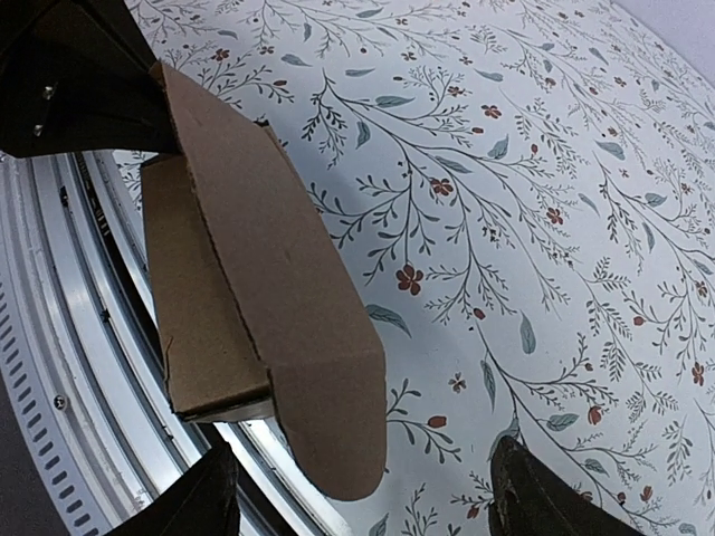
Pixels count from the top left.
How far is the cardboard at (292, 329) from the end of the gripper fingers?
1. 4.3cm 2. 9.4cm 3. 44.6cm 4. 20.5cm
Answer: 1. 4.3cm
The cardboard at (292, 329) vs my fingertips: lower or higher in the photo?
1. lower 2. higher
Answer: 2. higher
